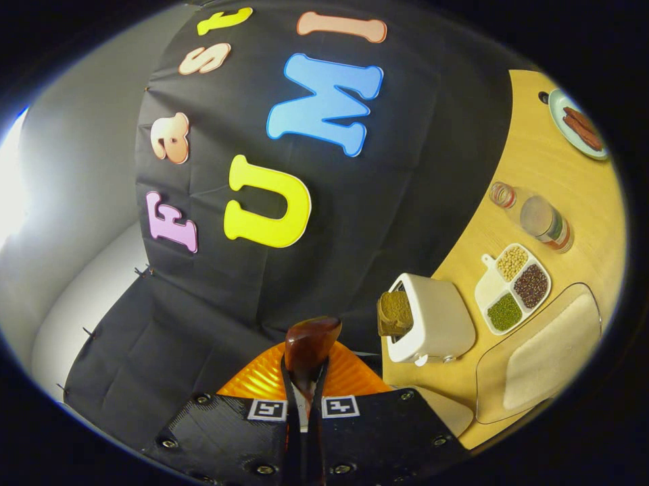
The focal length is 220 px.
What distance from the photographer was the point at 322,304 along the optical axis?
815 mm

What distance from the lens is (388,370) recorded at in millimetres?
684

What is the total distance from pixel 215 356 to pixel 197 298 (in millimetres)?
392

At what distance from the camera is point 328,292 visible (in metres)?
0.79

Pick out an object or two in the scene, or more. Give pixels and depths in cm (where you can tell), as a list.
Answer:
- toaster [433,320]: 38.3 cm
- spoon handle [309,347]: 9.2 cm
- clear rice container [543,351]

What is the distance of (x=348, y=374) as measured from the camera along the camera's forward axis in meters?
0.09

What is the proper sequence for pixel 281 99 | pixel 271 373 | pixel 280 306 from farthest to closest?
pixel 280 306
pixel 281 99
pixel 271 373

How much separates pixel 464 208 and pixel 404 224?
0.21 m

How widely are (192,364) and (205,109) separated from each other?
1.43 meters

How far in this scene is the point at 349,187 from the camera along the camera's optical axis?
61.6 centimetres

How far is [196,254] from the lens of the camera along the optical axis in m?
0.79

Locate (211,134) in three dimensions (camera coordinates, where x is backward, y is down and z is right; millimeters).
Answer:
(-564, -414, -360)

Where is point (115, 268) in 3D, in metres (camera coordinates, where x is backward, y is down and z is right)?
(-1.478, 0.304, -2.190)

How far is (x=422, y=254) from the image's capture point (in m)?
0.67

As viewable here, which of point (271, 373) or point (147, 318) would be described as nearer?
point (271, 373)

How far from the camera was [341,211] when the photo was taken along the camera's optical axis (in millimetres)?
656

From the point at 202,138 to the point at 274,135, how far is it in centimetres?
27.4
